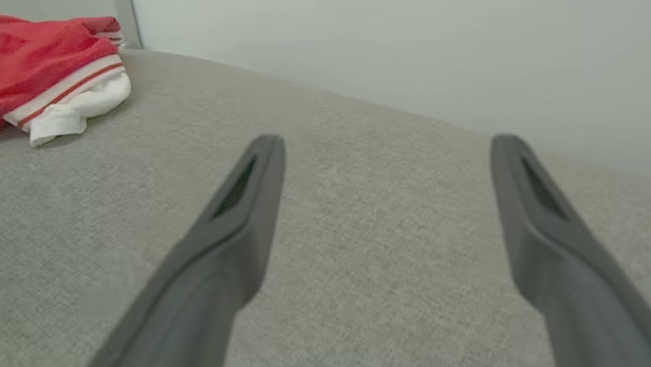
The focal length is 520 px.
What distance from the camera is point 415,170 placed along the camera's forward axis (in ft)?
1.134

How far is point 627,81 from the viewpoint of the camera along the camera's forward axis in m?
0.478

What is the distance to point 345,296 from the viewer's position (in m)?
0.253

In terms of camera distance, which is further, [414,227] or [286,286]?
[414,227]

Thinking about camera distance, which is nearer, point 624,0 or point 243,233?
point 243,233

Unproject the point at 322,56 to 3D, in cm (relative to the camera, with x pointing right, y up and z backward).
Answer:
(-0.4, 18.0, -71.8)

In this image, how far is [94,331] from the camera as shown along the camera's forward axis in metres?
0.248

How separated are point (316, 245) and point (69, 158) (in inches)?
8.12

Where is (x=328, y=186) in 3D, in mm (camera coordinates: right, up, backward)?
(2, -1, -331)

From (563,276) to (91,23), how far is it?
0.523 meters

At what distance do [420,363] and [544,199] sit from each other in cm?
15.1

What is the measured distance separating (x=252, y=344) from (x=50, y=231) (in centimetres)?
15.1

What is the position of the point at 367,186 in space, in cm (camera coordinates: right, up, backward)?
(2.7, -0.1, -33.0)

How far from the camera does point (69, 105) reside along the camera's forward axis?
402 mm

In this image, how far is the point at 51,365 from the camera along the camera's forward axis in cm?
23.6

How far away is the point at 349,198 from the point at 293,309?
9.1 cm

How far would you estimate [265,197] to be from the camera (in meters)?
0.095

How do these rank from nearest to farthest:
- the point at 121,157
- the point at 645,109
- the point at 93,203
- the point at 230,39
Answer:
the point at 93,203
the point at 121,157
the point at 645,109
the point at 230,39

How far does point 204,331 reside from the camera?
0.076 m

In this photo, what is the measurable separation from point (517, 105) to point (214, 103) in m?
0.333

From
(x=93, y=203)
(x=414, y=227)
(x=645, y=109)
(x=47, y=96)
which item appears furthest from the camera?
(x=645, y=109)

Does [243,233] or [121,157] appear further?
[121,157]

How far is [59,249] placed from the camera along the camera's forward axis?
0.975 ft
